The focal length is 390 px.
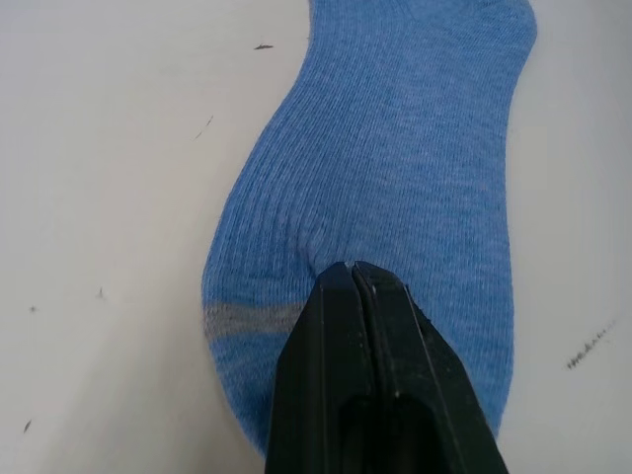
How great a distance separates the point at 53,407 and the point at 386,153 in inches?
4.25

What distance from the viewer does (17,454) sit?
8.7cm

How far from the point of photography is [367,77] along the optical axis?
130mm

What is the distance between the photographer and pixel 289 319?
90mm

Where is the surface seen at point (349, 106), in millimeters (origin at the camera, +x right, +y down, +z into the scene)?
(11, -41, 124)

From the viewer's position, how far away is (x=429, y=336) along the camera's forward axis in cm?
6.6

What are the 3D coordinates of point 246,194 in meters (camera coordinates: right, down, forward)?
(-0.019, -0.011, 0.106)

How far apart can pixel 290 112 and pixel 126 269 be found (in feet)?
0.220

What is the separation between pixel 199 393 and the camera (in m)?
0.089

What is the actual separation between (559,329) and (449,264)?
33 mm

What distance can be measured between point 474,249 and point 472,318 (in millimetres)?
19

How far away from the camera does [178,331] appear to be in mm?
97

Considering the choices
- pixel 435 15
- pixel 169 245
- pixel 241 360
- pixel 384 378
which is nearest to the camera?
pixel 384 378

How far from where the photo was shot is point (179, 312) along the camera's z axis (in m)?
0.100

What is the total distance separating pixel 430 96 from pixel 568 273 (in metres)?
0.068

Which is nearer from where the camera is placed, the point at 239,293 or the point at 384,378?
the point at 384,378

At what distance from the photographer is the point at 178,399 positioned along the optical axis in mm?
89

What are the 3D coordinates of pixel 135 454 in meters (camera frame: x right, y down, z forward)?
(-0.040, 0.048, 0.085)

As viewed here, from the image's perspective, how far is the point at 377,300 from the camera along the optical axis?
0.071 meters

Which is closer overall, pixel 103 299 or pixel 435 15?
pixel 103 299

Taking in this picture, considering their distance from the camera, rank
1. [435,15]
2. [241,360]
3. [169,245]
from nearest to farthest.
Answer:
[241,360] < [169,245] < [435,15]

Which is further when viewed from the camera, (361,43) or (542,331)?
(361,43)

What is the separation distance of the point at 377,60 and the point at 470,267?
3.12 inches
